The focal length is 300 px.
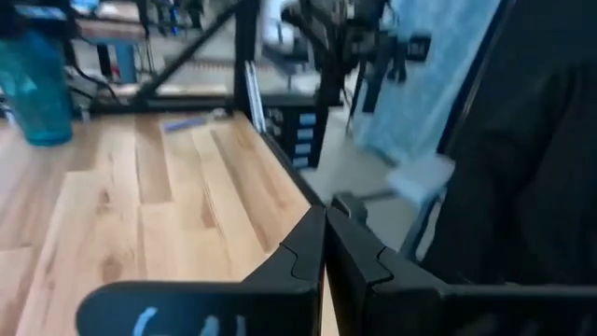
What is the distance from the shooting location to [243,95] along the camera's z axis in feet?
2.250

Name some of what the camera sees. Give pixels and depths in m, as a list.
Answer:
- spoon (183, 124): 0.611 m

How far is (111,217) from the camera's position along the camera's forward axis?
0.367 meters

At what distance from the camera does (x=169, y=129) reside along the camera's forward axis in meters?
0.583

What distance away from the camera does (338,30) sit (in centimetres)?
71.4

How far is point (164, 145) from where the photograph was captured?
0.533 m

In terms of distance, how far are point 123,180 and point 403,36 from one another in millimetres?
601

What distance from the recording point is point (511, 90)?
1.767m

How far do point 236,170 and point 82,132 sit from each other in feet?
0.948

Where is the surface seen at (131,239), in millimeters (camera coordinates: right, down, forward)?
(-194, 78, 344)

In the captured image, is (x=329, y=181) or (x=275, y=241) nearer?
(x=275, y=241)

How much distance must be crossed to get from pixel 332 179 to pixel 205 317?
213.8 centimetres

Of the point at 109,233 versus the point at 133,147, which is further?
the point at 133,147

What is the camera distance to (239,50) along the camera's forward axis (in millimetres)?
642

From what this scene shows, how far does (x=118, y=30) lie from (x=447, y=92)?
1939 millimetres

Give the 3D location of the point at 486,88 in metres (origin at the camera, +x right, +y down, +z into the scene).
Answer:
(1.153, -0.516, 1.861)

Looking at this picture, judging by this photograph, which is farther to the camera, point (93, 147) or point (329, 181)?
point (329, 181)

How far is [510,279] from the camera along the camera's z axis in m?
0.512
